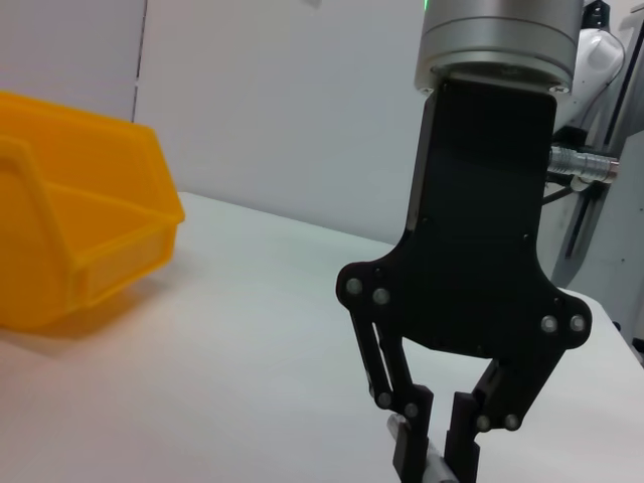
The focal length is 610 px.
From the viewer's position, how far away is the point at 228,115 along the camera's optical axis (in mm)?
760

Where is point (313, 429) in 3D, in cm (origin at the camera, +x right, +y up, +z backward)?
(-0.1, -10.3, -34.2)

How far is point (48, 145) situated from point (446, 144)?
0.367 m

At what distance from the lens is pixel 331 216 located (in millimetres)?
773

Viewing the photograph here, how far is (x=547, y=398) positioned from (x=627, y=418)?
5.7 cm

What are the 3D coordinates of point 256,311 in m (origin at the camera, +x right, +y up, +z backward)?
(-0.046, -0.052, -0.476)

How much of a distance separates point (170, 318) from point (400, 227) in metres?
0.397

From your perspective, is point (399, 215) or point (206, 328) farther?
point (399, 215)

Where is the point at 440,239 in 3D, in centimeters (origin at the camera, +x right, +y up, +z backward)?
(4.0, 0.1, -19.8)

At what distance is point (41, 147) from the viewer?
0.468 m

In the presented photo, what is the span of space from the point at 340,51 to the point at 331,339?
1.306ft

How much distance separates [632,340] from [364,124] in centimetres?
154.3

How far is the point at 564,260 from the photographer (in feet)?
6.295

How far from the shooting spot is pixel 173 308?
452 mm

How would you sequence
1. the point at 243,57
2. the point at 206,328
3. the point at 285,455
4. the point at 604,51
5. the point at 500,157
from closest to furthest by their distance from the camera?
the point at 500,157, the point at 285,455, the point at 206,328, the point at 243,57, the point at 604,51

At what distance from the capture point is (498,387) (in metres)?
0.205

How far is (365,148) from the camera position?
74.5 centimetres

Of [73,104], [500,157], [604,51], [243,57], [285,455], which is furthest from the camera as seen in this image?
[604,51]

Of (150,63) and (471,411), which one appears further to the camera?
(150,63)

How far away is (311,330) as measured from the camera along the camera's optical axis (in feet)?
1.526

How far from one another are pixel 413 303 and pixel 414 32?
57.4 cm

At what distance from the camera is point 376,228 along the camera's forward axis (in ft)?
2.521

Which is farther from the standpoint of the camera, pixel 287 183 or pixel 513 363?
pixel 287 183
